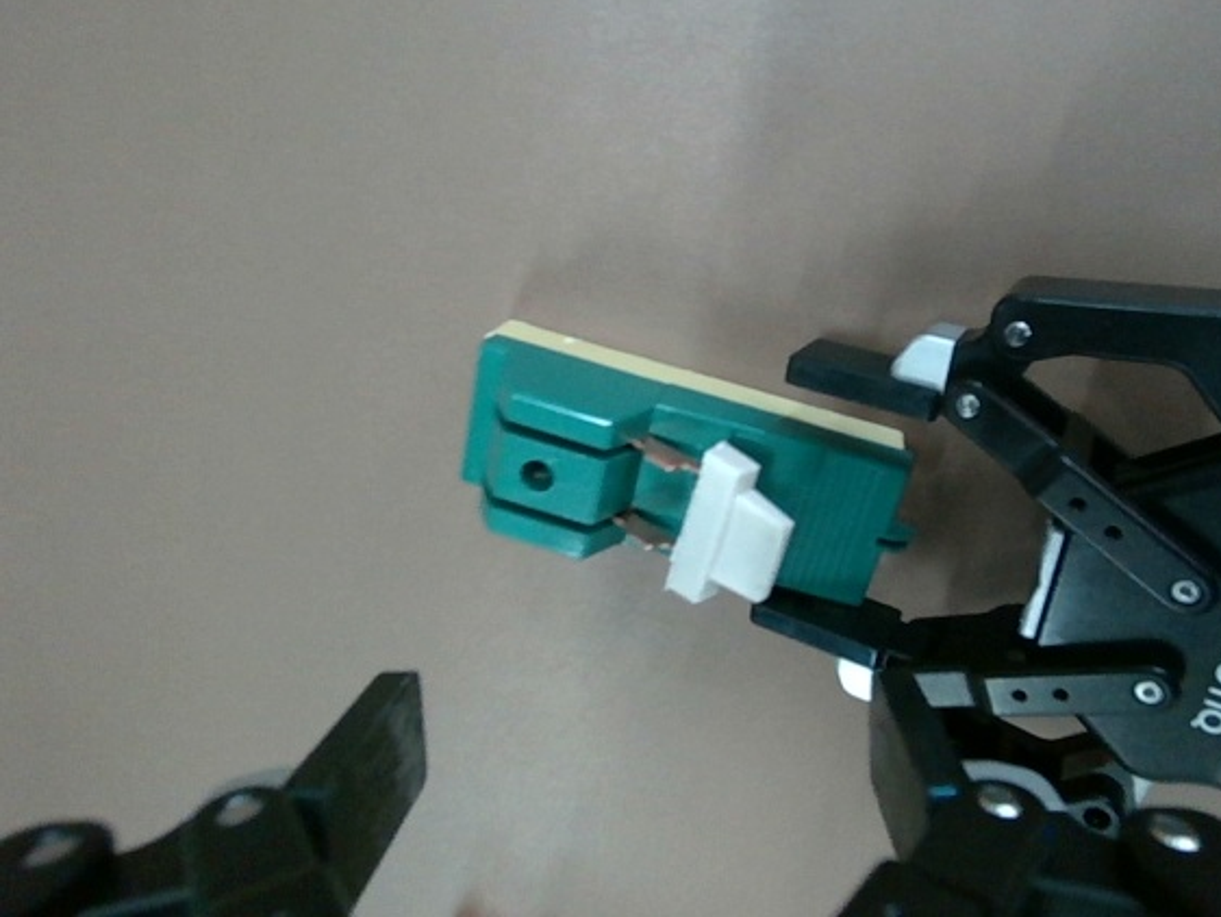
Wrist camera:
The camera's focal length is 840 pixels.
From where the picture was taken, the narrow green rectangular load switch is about 20.2cm away.
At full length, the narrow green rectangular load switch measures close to 11.9cm.
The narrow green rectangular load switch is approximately 4.9cm in width.
